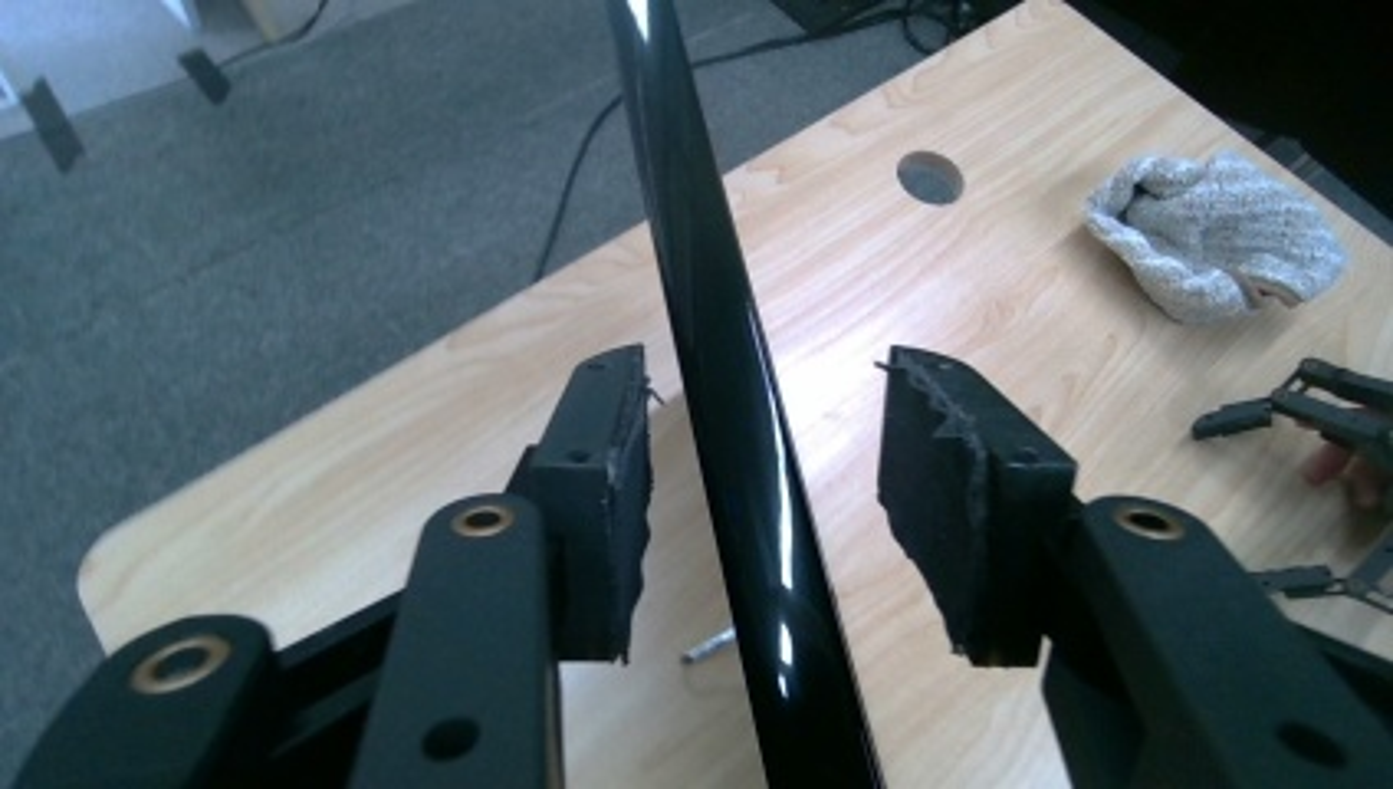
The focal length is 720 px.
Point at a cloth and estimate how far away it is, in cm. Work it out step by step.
Position in the image: (1227, 244)
Edge pixels: (1150, 160), (1272, 297)
Size in the image = √((1272 - 1150)² + (297 - 160)²) = 183 px
True size ≈ 11.1 cm
Depth = focal length × true size / size in the image = 720 × 11.1 / 183 = 43.7 cm
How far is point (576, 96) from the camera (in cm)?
134.8
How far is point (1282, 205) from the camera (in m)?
0.420
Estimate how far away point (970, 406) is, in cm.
8.9
